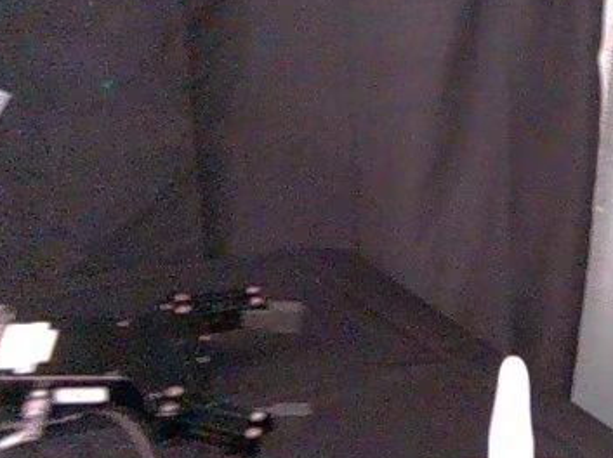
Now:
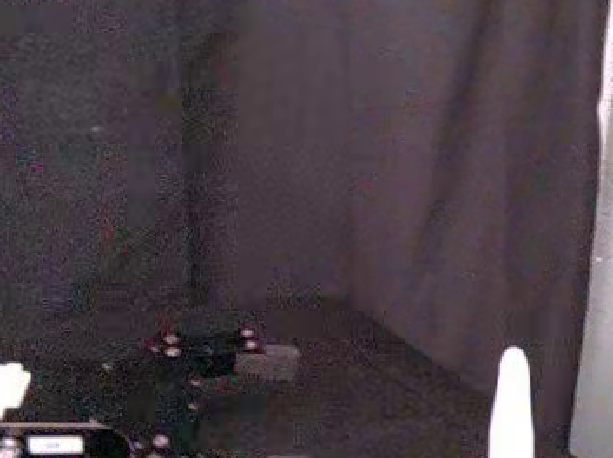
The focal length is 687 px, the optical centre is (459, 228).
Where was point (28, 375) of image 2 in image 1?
[53, 333]
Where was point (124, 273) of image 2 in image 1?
[140, 229]
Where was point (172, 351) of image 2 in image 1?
[182, 308]
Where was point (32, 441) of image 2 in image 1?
[59, 392]
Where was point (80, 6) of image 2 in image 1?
out of view
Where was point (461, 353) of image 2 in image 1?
[463, 299]
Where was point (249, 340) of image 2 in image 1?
[254, 297]
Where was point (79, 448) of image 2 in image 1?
[101, 398]
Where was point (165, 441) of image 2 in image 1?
[179, 391]
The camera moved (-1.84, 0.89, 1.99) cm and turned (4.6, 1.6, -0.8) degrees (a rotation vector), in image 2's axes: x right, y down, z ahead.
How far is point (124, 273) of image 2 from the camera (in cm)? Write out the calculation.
In image 1: (140, 229)
Lens distortion: small
With the camera's turn undone = (140, 229) rotated by (-4.6, -1.6, 0.8) degrees = (115, 280)
Parallax in x = 115 − 124 = -9 px, too small to triangulate
Depth ≈ 74.0 cm
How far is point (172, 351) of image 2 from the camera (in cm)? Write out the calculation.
In image 1: (182, 308)
Lens distortion: small
With the camera's turn undone = (182, 308) rotated by (-4.6, -1.6, 0.8) degrees = (154, 362)
Parallax in x = 154 − 172 = -18 px
Pixels from centre = 154 − 459 = -305 px
Depth = (focal length × move right − pixels from centre × move ahead) ÷ parallax = (687 × (-1.84) − (-305) × 1.99) ÷ (-18) = (-1264.08 − (-606.95)) ÷ (-18) = -657.13 ÷ (-18) = 36.5 cm
